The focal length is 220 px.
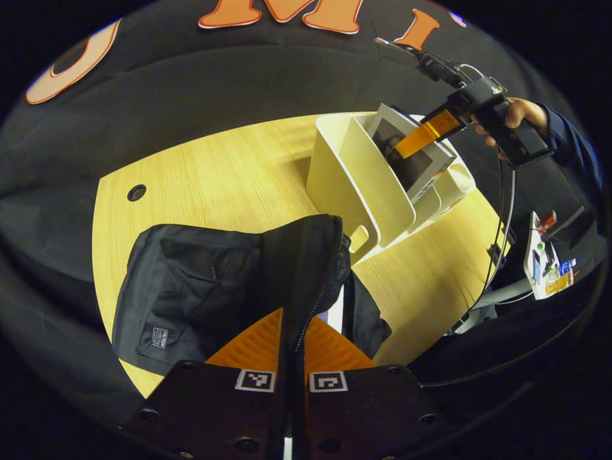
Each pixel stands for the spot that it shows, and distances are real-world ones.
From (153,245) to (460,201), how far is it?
0.816 m

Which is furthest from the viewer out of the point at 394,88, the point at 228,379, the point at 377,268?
the point at 394,88

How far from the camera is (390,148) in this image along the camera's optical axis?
0.343 metres

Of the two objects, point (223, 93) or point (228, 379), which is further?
point (223, 93)

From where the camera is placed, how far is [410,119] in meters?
0.282

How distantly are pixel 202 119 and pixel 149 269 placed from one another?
1.444ft

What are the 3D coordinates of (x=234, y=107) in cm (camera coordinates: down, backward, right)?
(-37.3, -45.0, -18.2)

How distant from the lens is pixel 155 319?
24.1cm

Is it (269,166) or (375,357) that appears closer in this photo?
(375,357)

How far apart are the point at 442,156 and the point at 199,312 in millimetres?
456

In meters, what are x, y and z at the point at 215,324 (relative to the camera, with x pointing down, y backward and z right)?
(0.163, -0.270, -0.135)

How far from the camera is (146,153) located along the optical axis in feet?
1.408

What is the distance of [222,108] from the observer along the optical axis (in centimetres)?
43.6

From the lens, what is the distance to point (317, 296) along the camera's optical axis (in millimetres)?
127

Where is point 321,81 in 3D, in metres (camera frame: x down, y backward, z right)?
(-0.491, -0.471, 0.057)

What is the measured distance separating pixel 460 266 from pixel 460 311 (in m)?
0.133

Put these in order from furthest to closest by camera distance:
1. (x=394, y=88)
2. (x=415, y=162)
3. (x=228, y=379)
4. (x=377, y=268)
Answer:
1. (x=394, y=88)
2. (x=377, y=268)
3. (x=415, y=162)
4. (x=228, y=379)

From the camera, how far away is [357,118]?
0.343 m

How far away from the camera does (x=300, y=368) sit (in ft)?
0.249

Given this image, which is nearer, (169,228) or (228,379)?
(228,379)

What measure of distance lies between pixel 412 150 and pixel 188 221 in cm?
43.4

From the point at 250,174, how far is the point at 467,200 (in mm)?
686

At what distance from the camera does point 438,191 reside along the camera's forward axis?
1.344 ft
